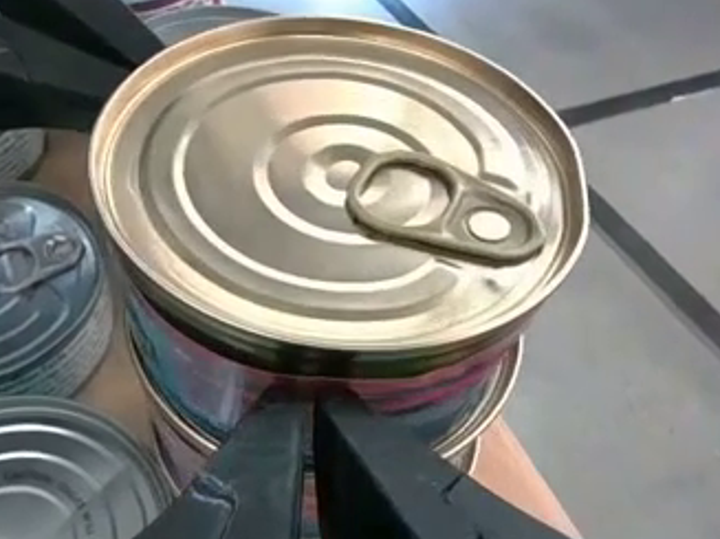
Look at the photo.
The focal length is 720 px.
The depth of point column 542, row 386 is 1.5 meters.
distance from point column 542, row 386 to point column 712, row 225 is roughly 0.7 meters
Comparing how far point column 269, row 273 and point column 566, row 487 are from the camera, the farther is point column 566, row 487.
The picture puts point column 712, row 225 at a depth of 1.9 meters.
